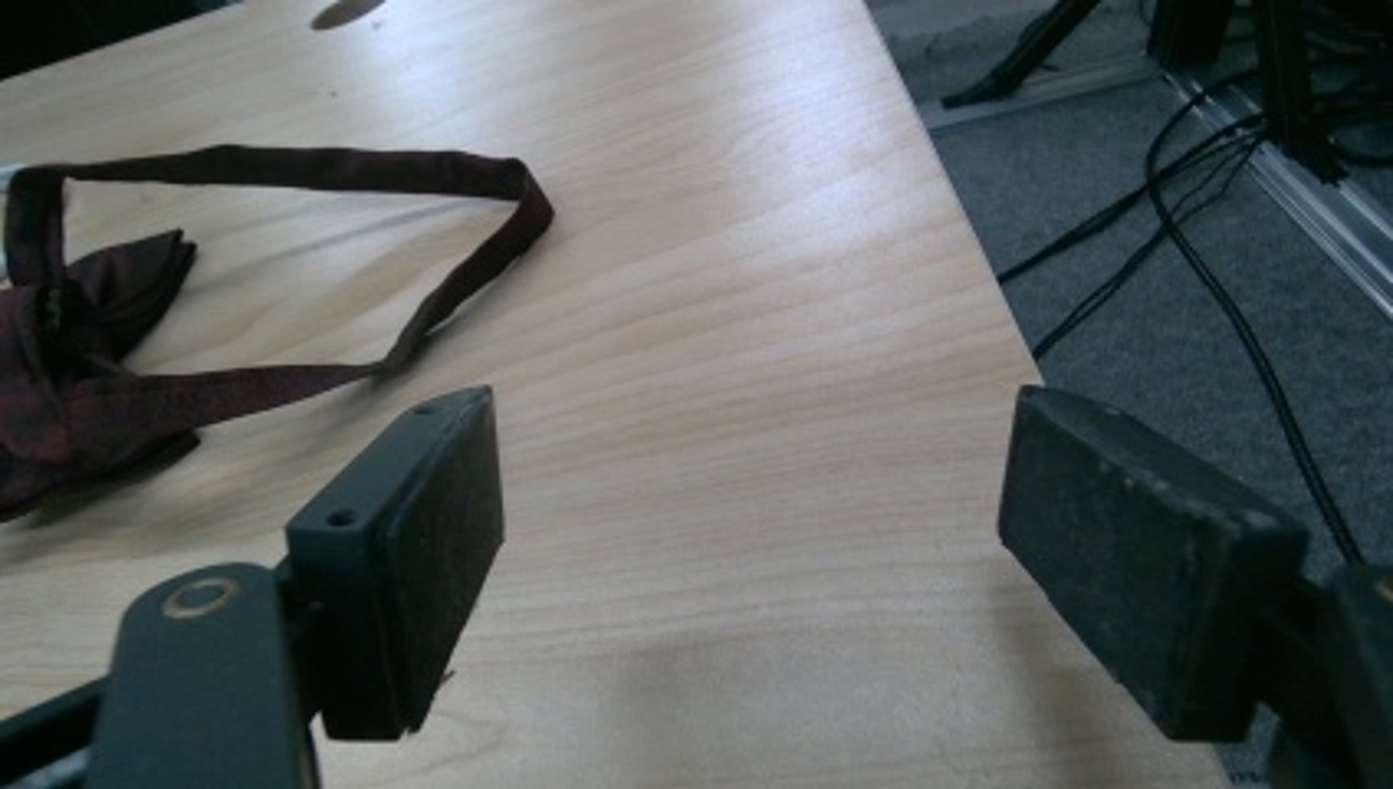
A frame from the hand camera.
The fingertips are 1.0 inches off the table.
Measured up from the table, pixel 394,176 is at 0.6 inches.
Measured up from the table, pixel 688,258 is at 0.0 inches.
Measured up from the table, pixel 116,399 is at 0.9 inches.
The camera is 4.5 inches above the table.
